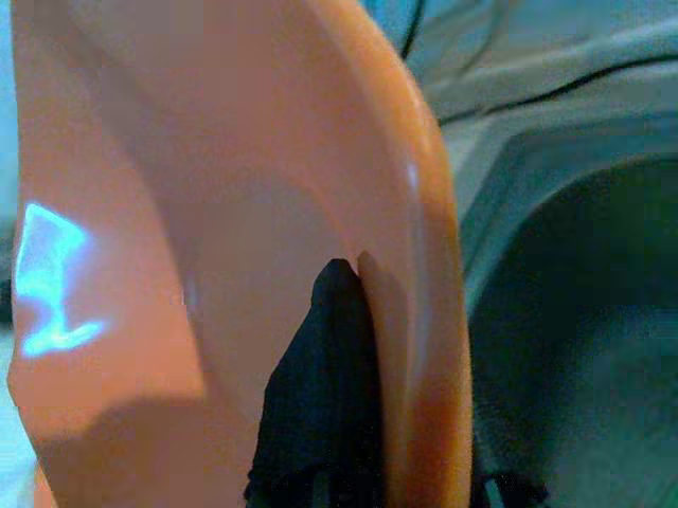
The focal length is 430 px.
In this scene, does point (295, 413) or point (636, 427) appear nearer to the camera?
point (295, 413)

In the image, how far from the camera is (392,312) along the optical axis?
68 millimetres

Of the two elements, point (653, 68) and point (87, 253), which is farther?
point (653, 68)

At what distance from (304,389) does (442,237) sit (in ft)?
0.10

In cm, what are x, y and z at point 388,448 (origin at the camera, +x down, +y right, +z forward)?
(2.9, 0.7, 6.1)

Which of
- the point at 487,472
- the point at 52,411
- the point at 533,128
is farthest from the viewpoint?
the point at 533,128

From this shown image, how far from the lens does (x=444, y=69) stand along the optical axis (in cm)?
40.8

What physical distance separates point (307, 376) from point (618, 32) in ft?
1.25

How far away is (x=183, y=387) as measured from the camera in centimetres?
16.5

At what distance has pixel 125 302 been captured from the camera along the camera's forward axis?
17.9 cm

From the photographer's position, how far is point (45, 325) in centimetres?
18.7

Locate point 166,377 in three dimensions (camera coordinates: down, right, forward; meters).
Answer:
(0.051, -0.068, 0.169)

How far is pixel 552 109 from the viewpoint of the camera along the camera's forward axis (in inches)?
14.52

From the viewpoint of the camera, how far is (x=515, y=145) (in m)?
0.36

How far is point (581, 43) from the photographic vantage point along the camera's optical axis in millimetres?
335

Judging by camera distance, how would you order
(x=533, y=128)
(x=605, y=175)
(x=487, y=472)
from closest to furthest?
(x=487, y=472)
(x=605, y=175)
(x=533, y=128)

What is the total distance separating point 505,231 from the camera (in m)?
0.29

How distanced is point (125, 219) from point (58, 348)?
65 mm

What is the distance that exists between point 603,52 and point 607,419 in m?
0.29

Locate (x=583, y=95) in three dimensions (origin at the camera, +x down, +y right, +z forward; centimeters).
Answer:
(-12.8, 20.7, 35.2)

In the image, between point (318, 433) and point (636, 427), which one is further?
point (636, 427)

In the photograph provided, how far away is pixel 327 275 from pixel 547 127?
344 millimetres

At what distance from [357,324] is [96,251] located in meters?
0.15
